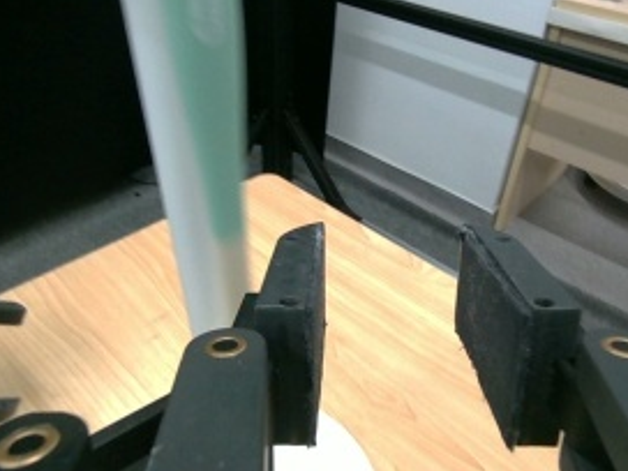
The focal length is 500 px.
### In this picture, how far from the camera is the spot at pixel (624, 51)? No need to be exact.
around 1120mm

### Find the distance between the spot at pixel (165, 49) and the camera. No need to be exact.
around 155mm

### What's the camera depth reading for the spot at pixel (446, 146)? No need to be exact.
around 1586mm

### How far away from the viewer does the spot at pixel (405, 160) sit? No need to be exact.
around 1731mm

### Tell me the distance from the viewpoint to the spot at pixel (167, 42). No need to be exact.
around 154mm

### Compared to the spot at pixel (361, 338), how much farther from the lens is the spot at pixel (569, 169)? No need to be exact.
around 1400mm

